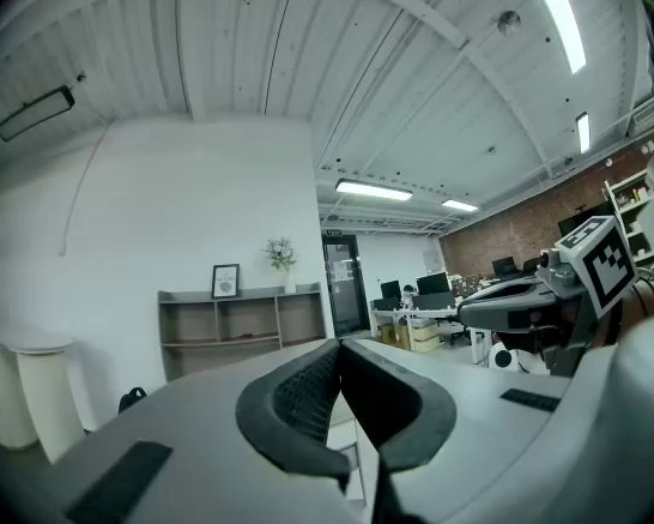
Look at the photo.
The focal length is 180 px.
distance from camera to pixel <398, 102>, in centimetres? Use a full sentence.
Pixel <398, 102> appears at a camera distance of 84 centimetres.
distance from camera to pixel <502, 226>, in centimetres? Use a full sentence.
Pixel <502, 226> appears at a camera distance of 230 centimetres.
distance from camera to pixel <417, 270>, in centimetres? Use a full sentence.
Pixel <417, 270> appears at a camera distance of 329 centimetres.
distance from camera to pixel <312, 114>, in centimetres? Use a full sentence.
Pixel <312, 114> appears at a camera distance of 92 centimetres.
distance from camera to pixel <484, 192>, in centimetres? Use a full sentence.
Pixel <484, 192> appears at a camera distance of 196 centimetres.
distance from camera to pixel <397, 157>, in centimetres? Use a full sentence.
Pixel <397, 157> appears at a camera distance of 137 centimetres.
